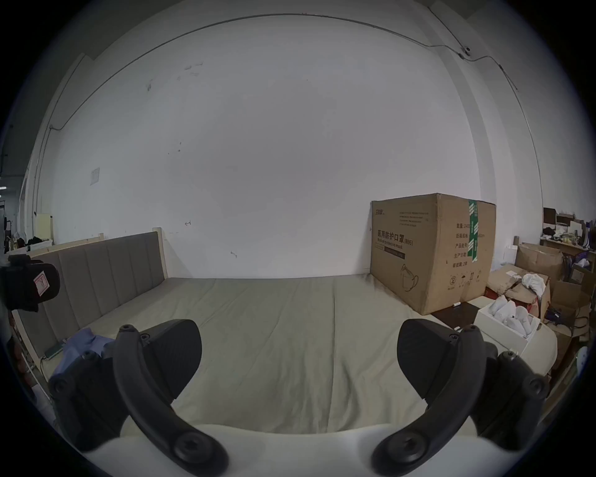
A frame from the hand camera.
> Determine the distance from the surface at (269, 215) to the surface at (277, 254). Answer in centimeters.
about 25.3 cm
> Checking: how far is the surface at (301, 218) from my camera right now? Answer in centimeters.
about 110.0 cm
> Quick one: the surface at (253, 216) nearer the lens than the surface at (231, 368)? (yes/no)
no
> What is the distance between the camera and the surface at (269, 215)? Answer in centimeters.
about 108.8 cm
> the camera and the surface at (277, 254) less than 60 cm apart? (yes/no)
no
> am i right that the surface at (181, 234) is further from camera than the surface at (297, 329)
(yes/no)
yes
